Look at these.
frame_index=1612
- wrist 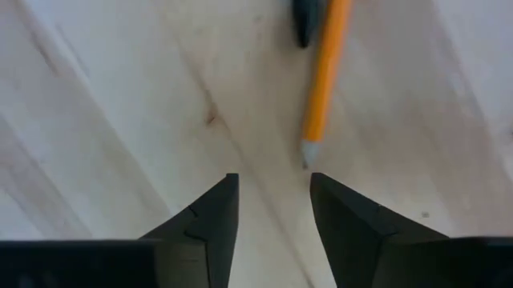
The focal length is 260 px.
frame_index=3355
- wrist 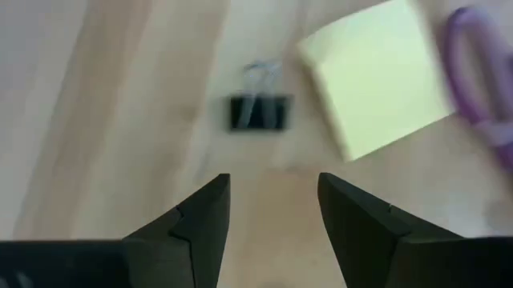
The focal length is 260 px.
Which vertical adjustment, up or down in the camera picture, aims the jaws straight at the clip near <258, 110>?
up

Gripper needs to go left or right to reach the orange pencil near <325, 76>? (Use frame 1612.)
right

